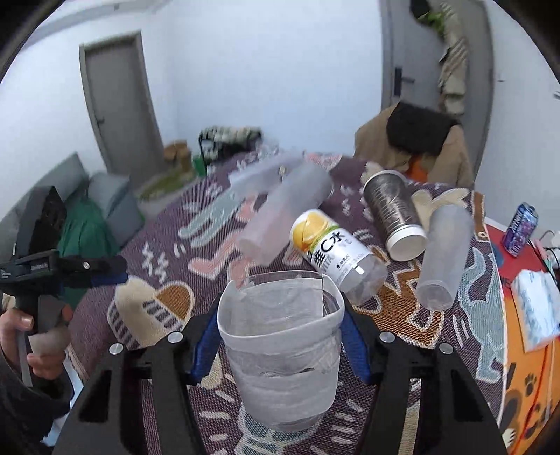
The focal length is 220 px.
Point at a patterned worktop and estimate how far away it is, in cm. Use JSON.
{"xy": [455, 315], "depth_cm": 20.7}
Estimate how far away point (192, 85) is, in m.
1.687
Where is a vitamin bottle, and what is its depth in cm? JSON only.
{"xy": [336, 256], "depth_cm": 23.4}
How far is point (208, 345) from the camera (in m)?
0.079
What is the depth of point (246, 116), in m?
1.750
